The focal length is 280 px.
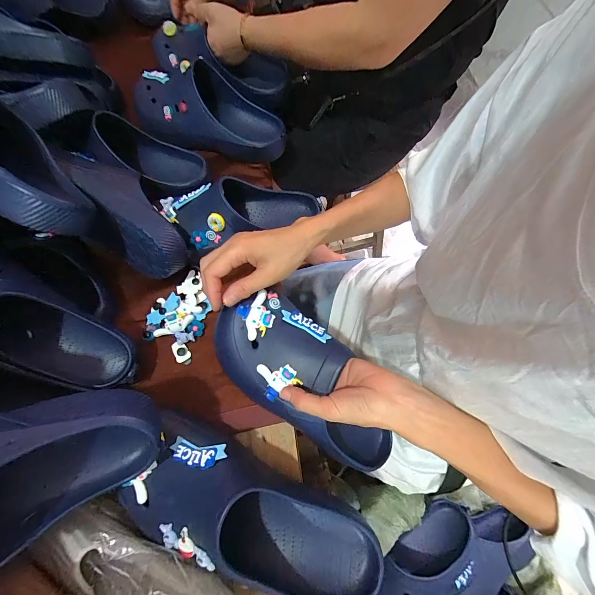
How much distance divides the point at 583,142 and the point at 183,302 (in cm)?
43.9

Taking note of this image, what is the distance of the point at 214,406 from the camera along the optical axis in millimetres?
375

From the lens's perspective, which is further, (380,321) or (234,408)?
(380,321)

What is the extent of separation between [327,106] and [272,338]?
48.7 centimetres

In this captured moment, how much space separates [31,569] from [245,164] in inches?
22.94

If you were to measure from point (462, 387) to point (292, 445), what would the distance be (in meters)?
0.211

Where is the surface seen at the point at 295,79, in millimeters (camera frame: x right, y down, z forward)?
(-5, -478, 619)

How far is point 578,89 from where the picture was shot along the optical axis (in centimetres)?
18.8

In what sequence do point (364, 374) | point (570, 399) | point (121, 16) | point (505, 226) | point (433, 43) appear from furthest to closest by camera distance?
point (121, 16) → point (433, 43) → point (364, 374) → point (505, 226) → point (570, 399)

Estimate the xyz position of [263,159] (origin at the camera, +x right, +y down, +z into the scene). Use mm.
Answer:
(-63, -259, 528)

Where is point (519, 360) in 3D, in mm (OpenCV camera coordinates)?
(168, 48, 214)

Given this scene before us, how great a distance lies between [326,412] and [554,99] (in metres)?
0.306

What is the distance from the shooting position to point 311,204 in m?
0.456

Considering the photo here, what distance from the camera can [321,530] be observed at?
30.5 centimetres

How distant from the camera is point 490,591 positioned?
513 mm

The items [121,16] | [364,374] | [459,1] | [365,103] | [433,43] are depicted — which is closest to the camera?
[364,374]

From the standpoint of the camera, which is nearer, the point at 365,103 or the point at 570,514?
the point at 570,514

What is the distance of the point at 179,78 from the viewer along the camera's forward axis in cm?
50.6

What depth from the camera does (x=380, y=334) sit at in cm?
43.0

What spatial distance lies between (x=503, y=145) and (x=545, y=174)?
0.061 metres

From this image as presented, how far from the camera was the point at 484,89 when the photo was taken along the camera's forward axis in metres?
0.273

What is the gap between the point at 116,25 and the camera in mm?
702
